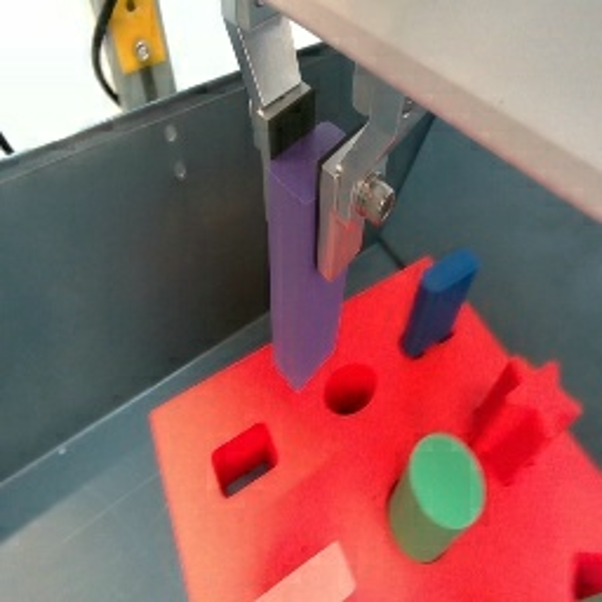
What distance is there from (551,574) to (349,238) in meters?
0.177

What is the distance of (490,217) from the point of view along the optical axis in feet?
1.017

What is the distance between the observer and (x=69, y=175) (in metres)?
0.218

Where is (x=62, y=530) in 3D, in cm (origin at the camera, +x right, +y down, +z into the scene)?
(-15.6, 11.6, 24.5)

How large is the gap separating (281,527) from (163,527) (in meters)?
0.095

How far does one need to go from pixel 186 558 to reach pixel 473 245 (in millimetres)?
283

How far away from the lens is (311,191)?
0.130 metres

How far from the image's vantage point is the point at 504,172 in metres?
0.305

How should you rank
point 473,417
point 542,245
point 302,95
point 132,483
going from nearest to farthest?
1. point 302,95
2. point 473,417
3. point 132,483
4. point 542,245

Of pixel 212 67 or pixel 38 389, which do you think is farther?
pixel 212 67

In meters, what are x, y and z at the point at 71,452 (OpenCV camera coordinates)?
(-0.165, 0.085, 0.270)

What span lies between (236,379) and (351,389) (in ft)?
0.272

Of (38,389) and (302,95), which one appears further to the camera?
(38,389)

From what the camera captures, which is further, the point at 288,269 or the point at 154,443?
the point at 154,443

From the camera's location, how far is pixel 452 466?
0.549 ft

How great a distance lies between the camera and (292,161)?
5.39 inches

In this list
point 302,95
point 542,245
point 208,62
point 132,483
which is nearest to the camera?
point 302,95

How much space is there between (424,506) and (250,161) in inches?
8.11

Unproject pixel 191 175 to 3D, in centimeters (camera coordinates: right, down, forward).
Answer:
(-7.2, -6.6, 25.6)

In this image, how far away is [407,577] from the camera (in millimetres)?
190

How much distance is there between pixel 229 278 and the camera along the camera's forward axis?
0.991 ft

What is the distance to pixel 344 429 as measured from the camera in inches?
9.02

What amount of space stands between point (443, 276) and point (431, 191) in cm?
14.4
